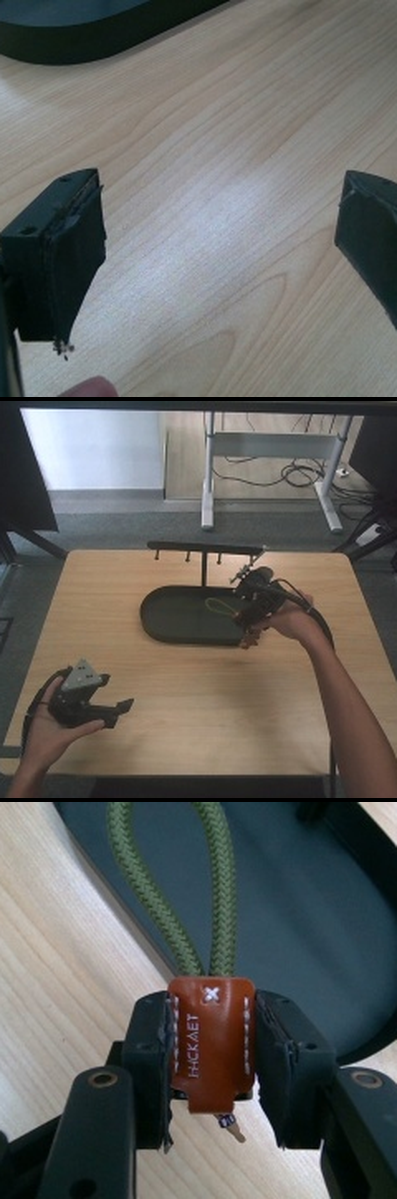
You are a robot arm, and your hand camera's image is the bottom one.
(1) I want to know how far the surface at column 87, row 1143 is from the camera.
Solution: about 5.3 centimetres
(2) The surface at column 106, row 1110 closer than the dark oval tray located at column 359, row 943? (Y/N)
Solution: Y
(3) I'd like the distance from the camera to the surface at column 22, row 996.
Solution: about 22.7 centimetres
(4) Is the surface at column 333, row 1111 nearer the camera than the surface at column 75, row 1019 is? (Y/N)
Solution: Y
(5) How far from the camera would you say the surface at column 148, row 965 is?
Solution: about 23.5 centimetres
(6) So how far is the dark oval tray located at column 359, row 943 from the surface at column 148, row 965?
Solution: about 14.2 centimetres
